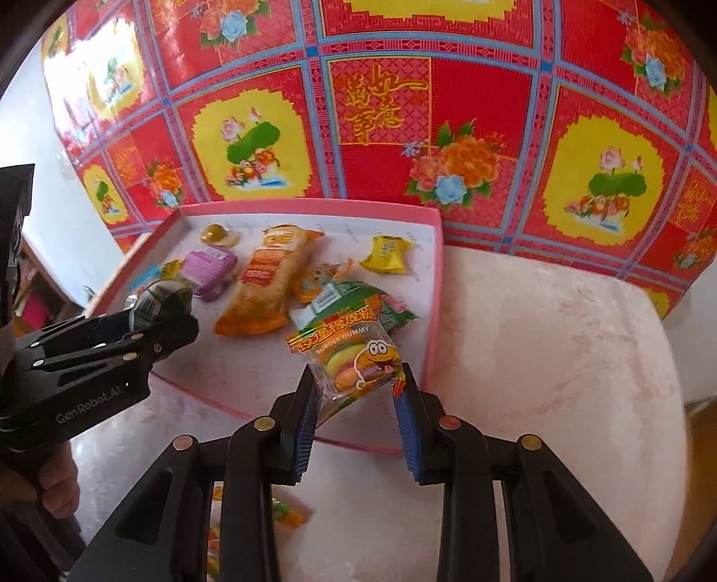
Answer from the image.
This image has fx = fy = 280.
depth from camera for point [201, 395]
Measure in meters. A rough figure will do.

0.15 m.

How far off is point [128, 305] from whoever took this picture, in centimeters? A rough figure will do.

I'd say 17 cm.

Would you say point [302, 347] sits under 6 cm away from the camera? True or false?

False.

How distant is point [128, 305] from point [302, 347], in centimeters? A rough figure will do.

Best guess: 18 cm.

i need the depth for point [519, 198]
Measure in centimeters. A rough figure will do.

Close to 17 cm.

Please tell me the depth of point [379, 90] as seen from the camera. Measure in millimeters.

Approximately 137 mm.

